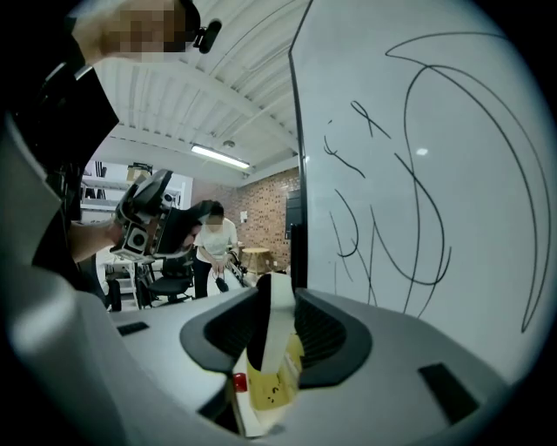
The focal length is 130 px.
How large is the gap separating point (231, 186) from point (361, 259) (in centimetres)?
427.3

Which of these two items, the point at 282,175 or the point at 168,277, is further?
the point at 282,175

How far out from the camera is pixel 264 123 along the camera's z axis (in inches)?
68.93

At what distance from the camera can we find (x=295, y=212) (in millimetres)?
1758

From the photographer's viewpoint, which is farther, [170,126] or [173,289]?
[170,126]

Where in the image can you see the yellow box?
[277,385]

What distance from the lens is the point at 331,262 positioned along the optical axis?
0.459 feet

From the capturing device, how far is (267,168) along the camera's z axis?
316.0 centimetres

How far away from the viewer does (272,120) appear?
5.992 ft

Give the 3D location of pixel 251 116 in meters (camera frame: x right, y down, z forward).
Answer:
(-0.367, -1.516, 1.586)

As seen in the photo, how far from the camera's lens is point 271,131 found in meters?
1.947

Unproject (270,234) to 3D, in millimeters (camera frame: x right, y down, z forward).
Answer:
(-144, 307, 2974)

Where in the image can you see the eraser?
(271, 324)

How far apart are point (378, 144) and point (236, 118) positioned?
2394mm

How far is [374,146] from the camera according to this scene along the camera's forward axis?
0.081 metres

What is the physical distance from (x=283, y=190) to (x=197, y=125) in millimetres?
2075

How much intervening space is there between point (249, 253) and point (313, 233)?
114.18 inches

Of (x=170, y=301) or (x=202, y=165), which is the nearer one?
(x=170, y=301)

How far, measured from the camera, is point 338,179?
0.127m
